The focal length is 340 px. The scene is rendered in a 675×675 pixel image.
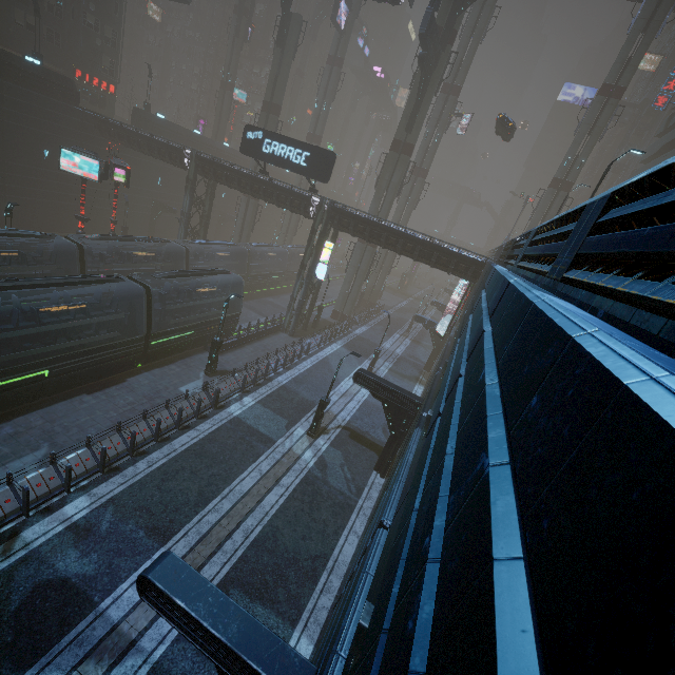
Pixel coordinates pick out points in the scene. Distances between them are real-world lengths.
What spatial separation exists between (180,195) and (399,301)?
3801 centimetres

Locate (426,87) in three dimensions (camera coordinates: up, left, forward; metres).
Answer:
(22.27, -7.92, 30.00)

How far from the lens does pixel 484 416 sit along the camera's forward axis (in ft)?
9.62

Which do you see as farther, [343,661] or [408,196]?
[408,196]

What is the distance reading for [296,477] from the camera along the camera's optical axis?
52.5ft

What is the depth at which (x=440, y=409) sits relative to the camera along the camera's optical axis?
689 centimetres

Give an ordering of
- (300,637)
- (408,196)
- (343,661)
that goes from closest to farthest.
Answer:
1. (343,661)
2. (300,637)
3. (408,196)

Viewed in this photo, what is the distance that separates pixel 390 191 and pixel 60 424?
31.4 metres

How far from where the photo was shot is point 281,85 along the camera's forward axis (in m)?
35.6

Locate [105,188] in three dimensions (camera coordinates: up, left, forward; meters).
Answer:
(16.32, 25.32, 36.91)

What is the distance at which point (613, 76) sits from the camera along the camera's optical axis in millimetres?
33406

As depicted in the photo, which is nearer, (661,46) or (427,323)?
(427,323)

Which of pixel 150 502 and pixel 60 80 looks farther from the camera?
pixel 60 80

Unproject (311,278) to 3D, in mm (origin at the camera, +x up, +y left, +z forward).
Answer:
(4962, 2190, 28609)

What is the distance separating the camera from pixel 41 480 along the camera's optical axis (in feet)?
37.5

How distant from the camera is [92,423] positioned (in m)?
14.9

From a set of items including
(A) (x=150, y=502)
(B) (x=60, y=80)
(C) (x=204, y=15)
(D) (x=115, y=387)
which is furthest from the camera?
(C) (x=204, y=15)

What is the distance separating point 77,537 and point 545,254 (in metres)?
15.3

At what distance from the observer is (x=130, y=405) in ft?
54.4

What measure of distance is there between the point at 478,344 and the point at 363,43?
8073 centimetres

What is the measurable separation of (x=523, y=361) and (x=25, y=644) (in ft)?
42.9

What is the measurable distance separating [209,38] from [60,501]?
283 ft

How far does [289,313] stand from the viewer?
30.0 meters
